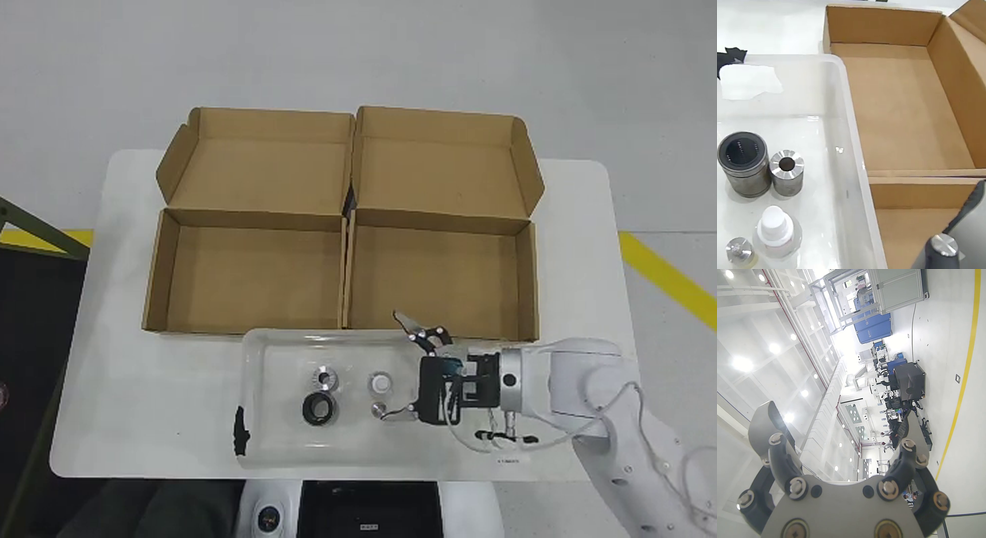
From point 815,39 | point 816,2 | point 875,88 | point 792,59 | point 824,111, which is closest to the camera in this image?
point 792,59

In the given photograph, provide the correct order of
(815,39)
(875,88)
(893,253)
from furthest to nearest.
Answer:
1. (815,39)
2. (875,88)
3. (893,253)

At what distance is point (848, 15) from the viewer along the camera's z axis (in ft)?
1.474

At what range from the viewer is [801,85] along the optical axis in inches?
12.87

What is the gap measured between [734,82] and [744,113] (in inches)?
2.24

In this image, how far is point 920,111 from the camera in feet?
1.368

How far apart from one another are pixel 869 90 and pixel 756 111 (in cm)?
18.5

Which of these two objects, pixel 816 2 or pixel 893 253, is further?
pixel 816 2

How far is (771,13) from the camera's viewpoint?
516 mm

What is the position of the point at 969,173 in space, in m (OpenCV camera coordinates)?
(0.129, 0.044, 0.280)

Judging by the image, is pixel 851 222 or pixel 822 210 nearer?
pixel 851 222

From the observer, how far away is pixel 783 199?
290 mm

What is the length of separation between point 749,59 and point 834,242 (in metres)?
0.237

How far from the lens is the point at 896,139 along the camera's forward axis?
1.229 feet

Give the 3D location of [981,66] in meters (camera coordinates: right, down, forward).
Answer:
(0.198, -0.104, 0.415)

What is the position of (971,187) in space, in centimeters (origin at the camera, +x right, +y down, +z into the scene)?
(13.1, 5.9, 27.9)

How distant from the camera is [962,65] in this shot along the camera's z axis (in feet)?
1.392

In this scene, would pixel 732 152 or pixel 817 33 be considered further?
pixel 817 33

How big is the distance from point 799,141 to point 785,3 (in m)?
0.356

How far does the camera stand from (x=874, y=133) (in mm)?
374

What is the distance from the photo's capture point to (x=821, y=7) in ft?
1.830

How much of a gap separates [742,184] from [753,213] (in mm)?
46

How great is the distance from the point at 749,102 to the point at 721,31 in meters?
0.224
